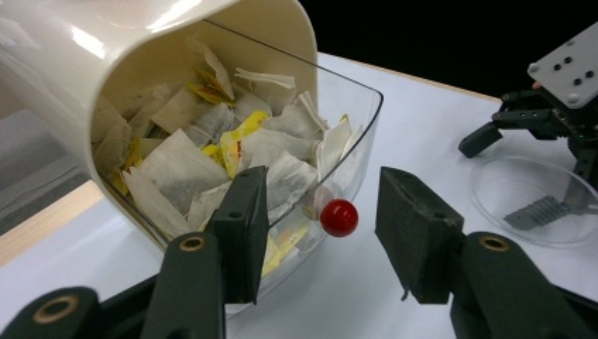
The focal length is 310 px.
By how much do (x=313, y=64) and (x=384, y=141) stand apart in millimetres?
210

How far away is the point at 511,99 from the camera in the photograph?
305mm

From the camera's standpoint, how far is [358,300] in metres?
0.238

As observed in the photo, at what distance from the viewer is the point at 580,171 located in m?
0.239

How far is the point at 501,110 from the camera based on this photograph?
31.7 cm

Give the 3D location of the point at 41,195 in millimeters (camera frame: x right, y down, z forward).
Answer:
(-956, 100, 1130)

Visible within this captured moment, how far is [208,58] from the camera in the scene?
0.207m

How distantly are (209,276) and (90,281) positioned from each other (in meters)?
0.282

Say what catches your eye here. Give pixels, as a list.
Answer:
- small red knob (339,216)

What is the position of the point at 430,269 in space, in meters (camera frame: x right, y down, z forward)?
(0.033, 0.025, 0.075)

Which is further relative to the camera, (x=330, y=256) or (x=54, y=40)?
(x=330, y=256)

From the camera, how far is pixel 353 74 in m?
0.489

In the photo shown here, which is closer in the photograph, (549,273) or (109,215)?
(549,273)

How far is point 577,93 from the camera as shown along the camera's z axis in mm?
211

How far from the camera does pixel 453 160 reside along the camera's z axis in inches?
13.21

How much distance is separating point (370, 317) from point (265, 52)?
0.203 meters

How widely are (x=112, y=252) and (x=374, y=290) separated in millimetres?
245
